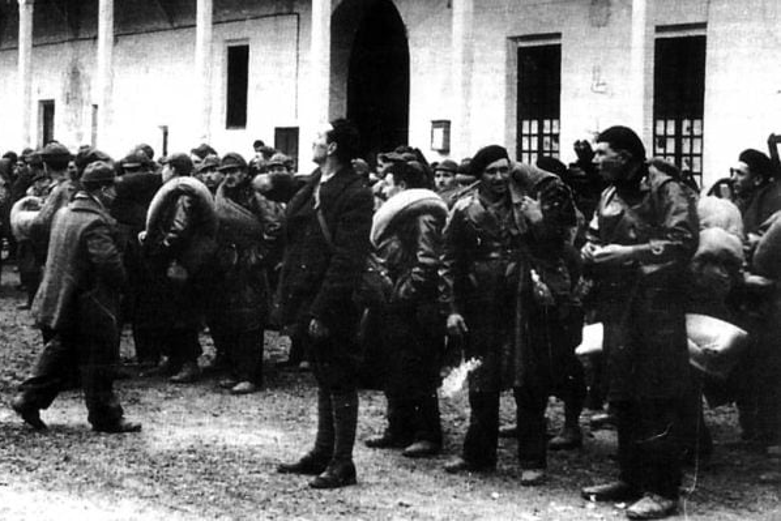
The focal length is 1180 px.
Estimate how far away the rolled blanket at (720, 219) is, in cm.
741.4
